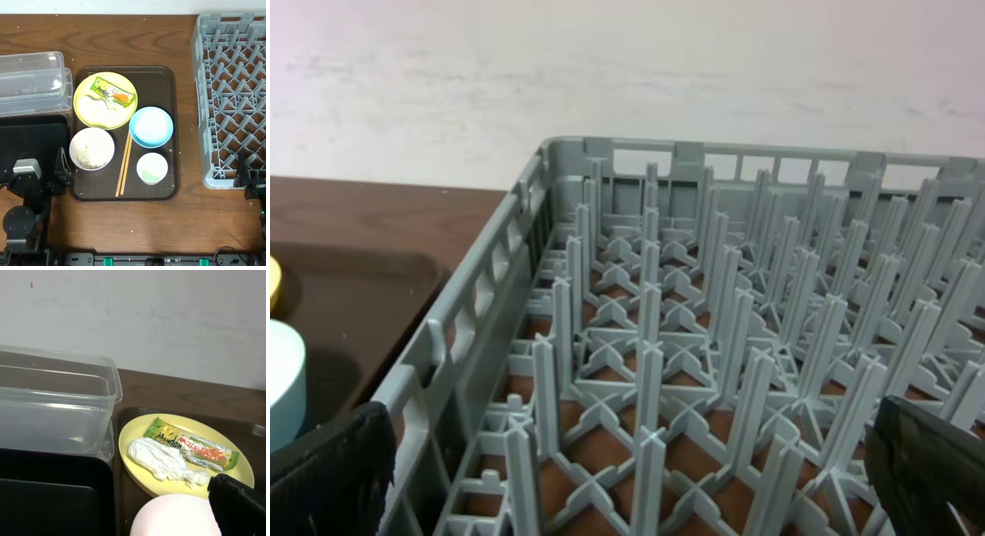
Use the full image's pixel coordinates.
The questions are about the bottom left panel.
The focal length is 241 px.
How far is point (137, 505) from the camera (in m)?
0.279
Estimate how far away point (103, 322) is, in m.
0.554
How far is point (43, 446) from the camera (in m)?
0.330
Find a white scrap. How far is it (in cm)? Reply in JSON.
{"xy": [164, 460], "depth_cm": 30.9}
